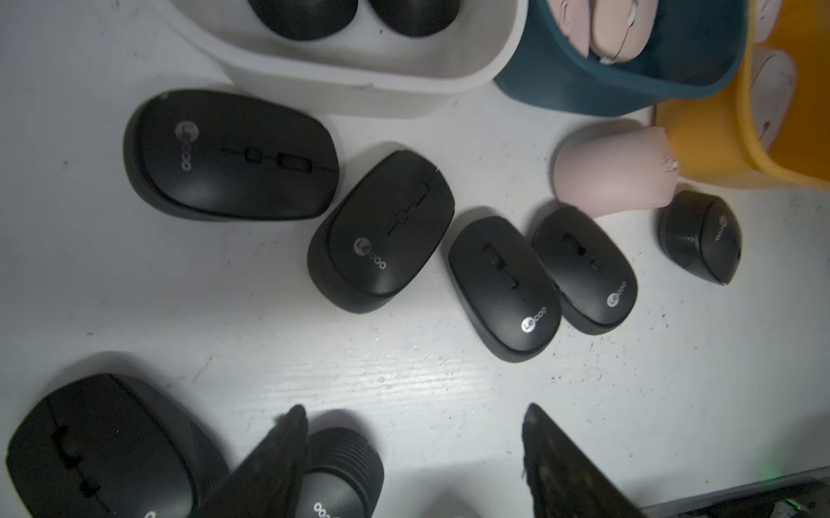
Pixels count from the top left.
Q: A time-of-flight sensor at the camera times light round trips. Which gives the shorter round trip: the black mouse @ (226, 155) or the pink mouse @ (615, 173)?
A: The black mouse
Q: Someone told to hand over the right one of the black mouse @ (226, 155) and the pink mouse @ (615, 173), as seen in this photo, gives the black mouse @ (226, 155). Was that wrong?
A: Yes
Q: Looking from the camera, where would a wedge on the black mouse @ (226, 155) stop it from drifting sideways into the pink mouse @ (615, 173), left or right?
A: Right
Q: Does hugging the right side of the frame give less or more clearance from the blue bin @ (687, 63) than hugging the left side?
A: Less
